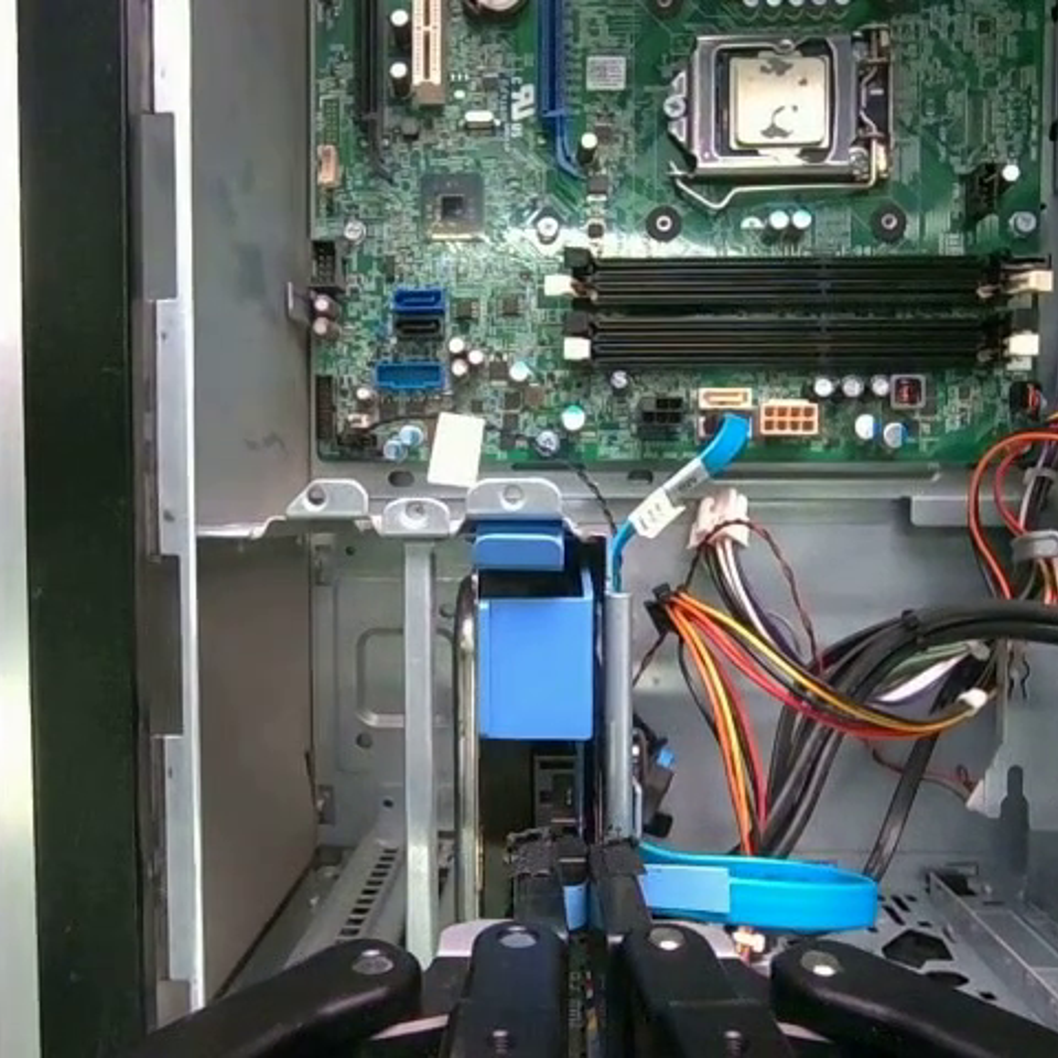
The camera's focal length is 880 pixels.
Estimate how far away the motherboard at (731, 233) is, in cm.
29.6
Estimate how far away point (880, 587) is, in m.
0.307
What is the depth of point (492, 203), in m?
0.298
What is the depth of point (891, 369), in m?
0.291
